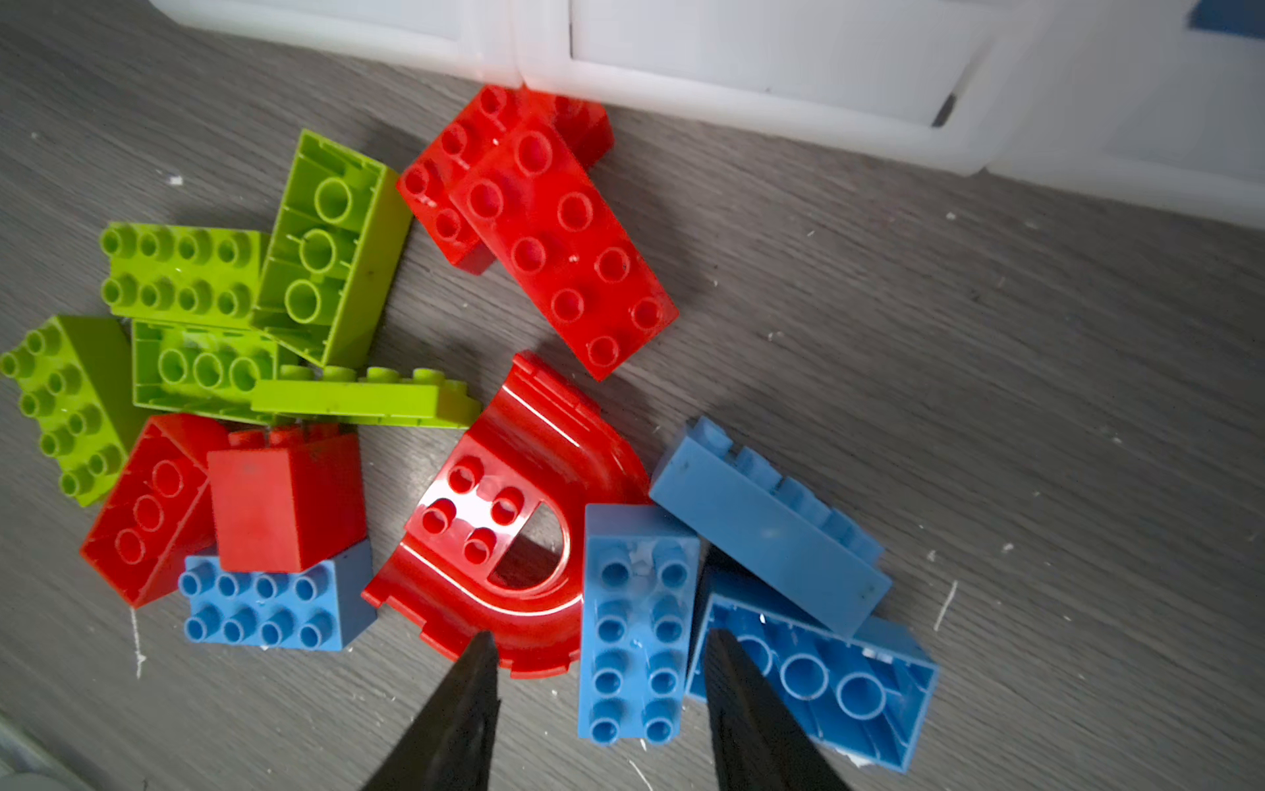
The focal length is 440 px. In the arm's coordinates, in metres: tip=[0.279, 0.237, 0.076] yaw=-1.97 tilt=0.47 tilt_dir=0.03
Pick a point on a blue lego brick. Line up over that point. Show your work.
Blue lego brick: pixel (639, 548)
Where the gripper would land: (622, 592)
Error right in the image ≈ 0.004 m
Error up in the image ≈ 0.010 m
Image right, in the arm's axes = (cos(yaw), sin(yaw)) = (cos(-1.97), sin(-1.97)) = (-0.389, -0.921)
Image up, in the arm's axes = (-sin(yaw), cos(yaw)) = (0.921, -0.389)
Move = error right · image right + error up · image up = 0.004 · (-0.389, -0.921) + 0.010 · (0.921, -0.389) = (0.008, -0.008) m
New position = tip + move = (0.279, 0.237) + (0.008, -0.008) = (0.287, 0.229) m
Distance to move = √(0.008² + (-0.008)²) = 0.011 m
Already lined up (within 0.02 m)? 0.011 < 0.02, so yes
